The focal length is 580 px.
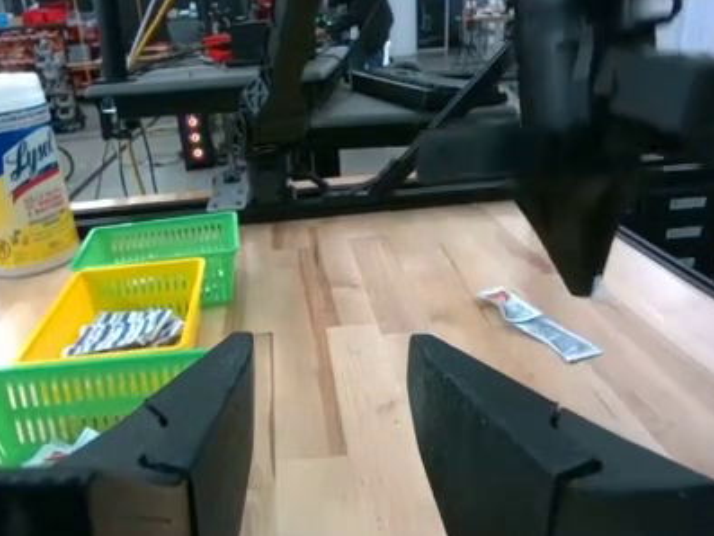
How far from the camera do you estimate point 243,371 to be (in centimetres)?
8.7

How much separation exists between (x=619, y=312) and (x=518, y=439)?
1.689 ft

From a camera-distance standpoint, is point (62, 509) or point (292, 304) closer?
point (62, 509)

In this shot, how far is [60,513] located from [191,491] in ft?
0.090

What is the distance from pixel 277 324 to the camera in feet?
1.747

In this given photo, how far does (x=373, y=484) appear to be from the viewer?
355 millimetres

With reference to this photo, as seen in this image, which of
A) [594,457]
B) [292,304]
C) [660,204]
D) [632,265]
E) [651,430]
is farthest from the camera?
[660,204]

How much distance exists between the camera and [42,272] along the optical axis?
2.122 ft

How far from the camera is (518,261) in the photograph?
64.1cm

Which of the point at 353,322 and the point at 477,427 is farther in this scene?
the point at 353,322

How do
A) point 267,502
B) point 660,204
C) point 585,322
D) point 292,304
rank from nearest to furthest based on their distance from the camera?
1. point 267,502
2. point 585,322
3. point 292,304
4. point 660,204

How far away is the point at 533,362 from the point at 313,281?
0.234 meters

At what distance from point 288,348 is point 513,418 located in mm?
432

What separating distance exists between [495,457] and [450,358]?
22 millimetres

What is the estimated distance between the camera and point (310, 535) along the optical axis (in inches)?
12.65

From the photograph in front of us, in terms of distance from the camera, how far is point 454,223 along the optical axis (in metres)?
0.747

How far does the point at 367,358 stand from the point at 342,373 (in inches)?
1.13

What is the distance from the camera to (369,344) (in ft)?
1.634

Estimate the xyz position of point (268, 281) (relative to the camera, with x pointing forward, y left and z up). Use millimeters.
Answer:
(617, 95, -14)

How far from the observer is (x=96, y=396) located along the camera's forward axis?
0.363 m

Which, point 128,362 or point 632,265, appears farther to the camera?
point 632,265

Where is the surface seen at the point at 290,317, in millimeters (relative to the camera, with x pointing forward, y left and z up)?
(543, 64, -46)

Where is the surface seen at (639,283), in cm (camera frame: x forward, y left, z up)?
(58.7, -26.3, -1.4)
